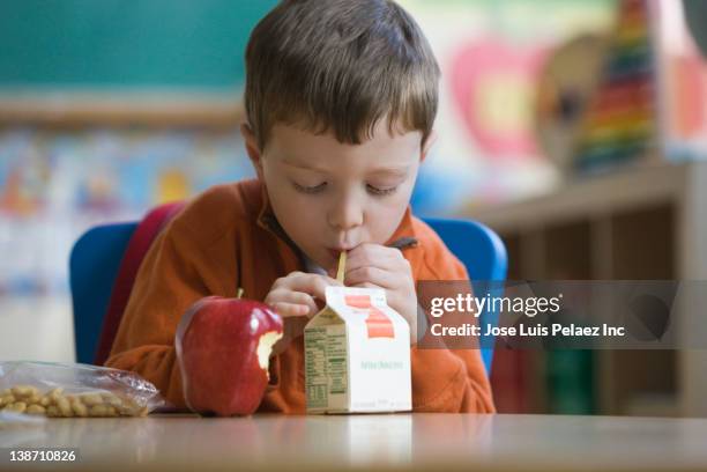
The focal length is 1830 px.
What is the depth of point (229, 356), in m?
1.245
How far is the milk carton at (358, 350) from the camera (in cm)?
127.0
